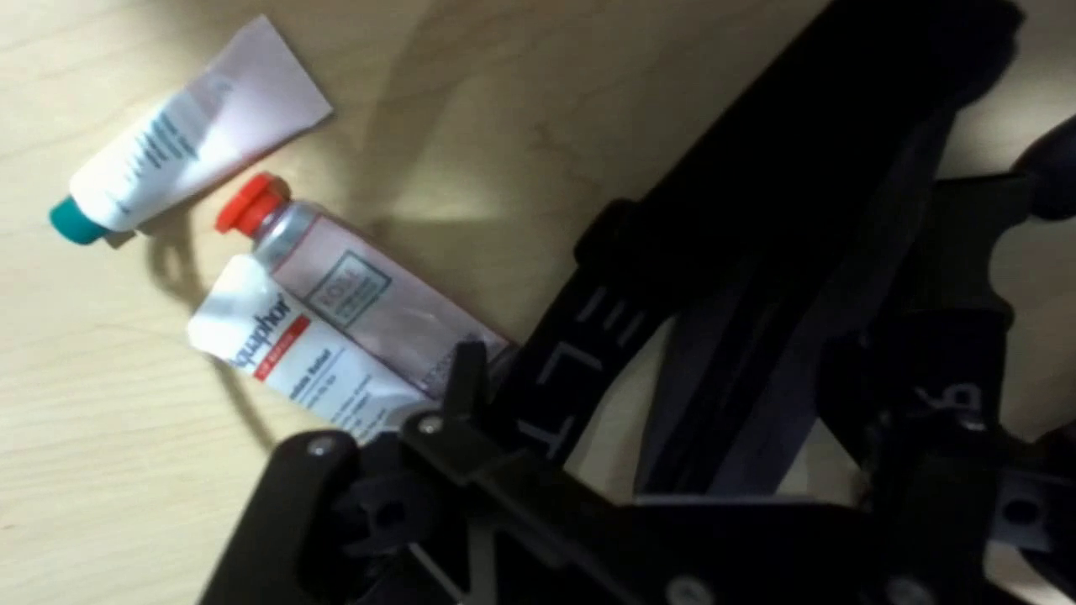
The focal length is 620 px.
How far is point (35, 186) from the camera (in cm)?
15.4
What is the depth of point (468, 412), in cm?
12.5
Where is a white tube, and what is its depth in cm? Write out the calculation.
Pixel: (252, 102)
Endpoints: (60, 232), (298, 62)
Size in the image = sqrt((298 - 60)^2 + (232 - 62)^2) = 292 px
Actual size: about 6.8 cm
Distance = focal length * actual size / size in the image = 620 * 6.8 / 292 = 14.4 cm
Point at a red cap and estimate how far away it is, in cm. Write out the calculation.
Pixel: (263, 194)
Endpoints: (232, 228), (280, 179)
Size in the image = sqrt((280 - 232)^2 + (228 - 179)^2) = 69 px
Actual size: about 1.6 cm
Distance = focal length * actual size / size in the image = 620 * 1.6 / 69 = 14.4 cm
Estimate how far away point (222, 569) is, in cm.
8.1
